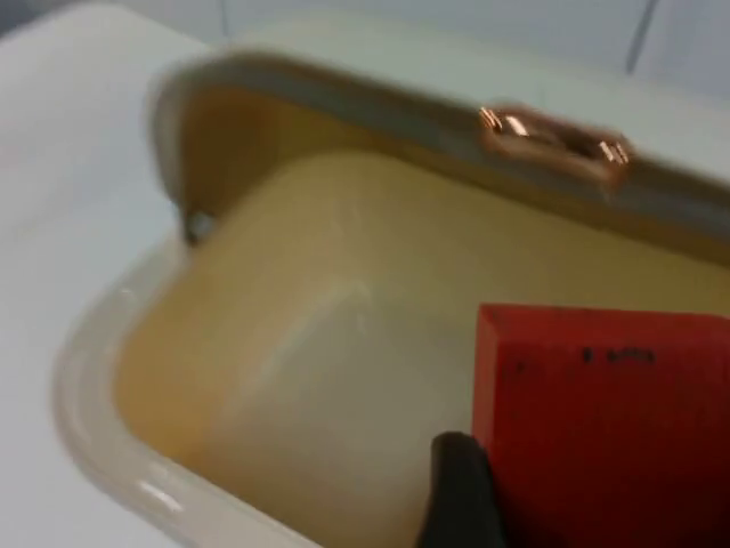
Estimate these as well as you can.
1. The copper handle at (556,136) closer than the block at (605,424)? Answer yes or no.
No.
2. The surface at (96,145) or the surface at (422,476): which one is farther away from the camera?
The surface at (96,145), it's more distant.
3. For the surface at (281,363) and the surface at (561,412), which is farther from the camera?
I'd go with the surface at (281,363).
